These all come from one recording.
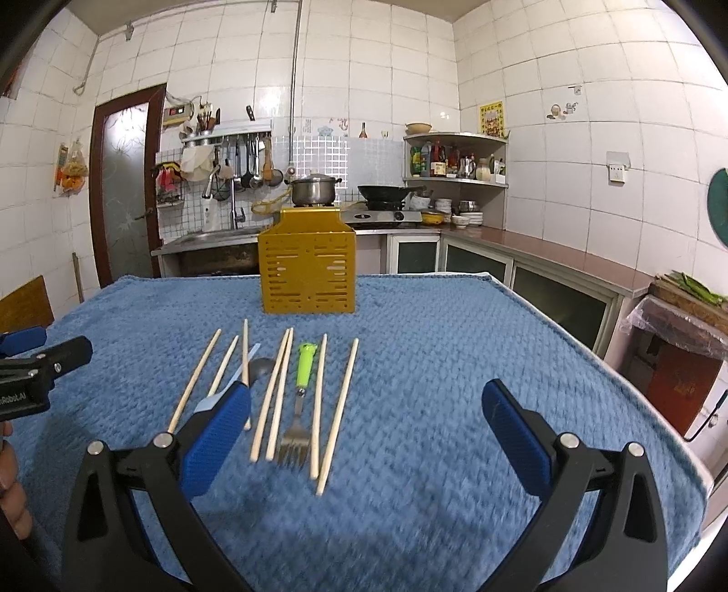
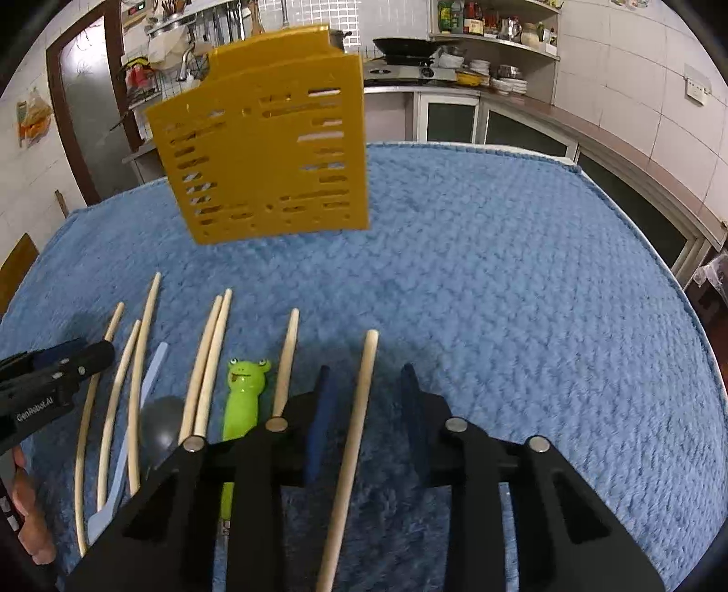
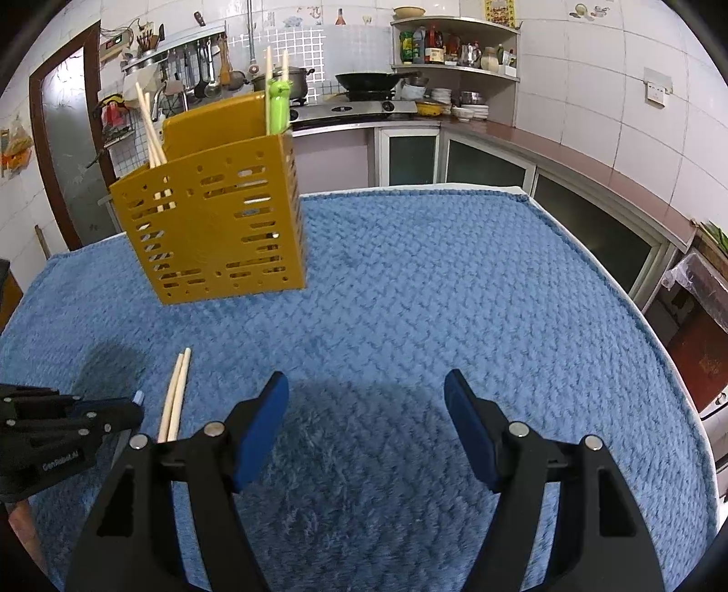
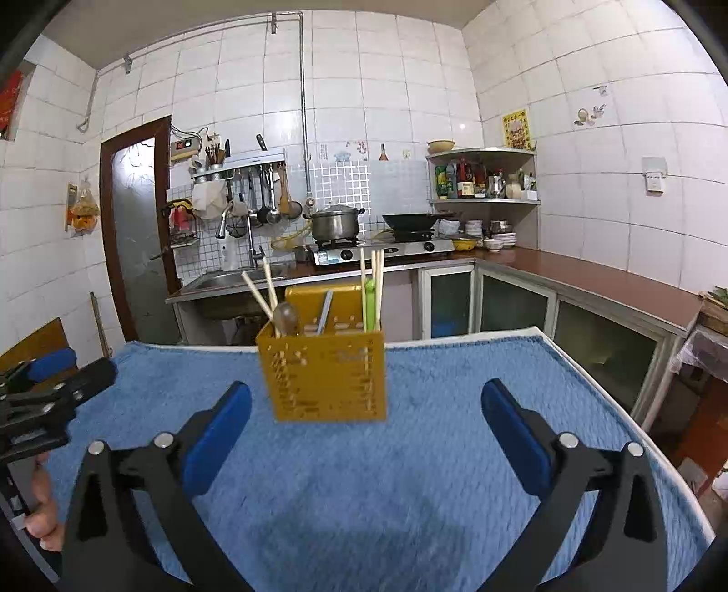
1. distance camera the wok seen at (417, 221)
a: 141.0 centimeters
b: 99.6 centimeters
a
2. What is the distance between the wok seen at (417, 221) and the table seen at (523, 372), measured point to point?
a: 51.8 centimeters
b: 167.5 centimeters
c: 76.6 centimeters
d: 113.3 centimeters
d
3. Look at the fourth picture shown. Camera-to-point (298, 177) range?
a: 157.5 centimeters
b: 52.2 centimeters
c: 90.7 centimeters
a
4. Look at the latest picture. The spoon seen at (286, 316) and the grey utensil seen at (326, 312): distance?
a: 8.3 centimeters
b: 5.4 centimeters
b
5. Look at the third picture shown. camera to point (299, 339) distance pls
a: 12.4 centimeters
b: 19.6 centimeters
b
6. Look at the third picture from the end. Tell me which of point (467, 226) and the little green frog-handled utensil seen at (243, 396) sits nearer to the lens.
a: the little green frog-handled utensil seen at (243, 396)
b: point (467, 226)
a
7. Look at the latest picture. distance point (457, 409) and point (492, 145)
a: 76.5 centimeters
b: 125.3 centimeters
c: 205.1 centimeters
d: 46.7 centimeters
c
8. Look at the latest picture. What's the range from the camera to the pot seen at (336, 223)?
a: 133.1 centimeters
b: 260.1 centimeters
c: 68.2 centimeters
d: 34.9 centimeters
a
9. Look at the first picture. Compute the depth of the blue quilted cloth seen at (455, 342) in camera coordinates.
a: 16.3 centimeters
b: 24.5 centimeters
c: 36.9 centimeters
c
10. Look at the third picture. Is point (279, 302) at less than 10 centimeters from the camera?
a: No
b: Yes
a
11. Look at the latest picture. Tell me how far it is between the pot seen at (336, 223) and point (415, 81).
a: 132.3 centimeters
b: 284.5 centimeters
a
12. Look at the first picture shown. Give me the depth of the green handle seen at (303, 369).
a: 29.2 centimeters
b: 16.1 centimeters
a
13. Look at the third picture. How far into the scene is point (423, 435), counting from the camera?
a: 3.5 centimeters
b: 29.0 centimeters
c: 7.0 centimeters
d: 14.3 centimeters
d
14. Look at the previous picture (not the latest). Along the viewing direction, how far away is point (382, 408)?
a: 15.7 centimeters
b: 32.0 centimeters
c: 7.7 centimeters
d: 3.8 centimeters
a
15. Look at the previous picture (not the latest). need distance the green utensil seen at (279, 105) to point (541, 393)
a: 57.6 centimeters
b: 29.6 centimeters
b
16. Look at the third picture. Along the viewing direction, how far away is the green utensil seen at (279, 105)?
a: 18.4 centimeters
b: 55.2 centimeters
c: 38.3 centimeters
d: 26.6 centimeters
a
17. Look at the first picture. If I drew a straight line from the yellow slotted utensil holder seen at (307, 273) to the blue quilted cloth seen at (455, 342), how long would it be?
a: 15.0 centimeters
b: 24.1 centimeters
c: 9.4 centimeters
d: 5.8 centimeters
b
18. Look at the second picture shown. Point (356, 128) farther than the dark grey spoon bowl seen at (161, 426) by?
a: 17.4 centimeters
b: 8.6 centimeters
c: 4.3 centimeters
c
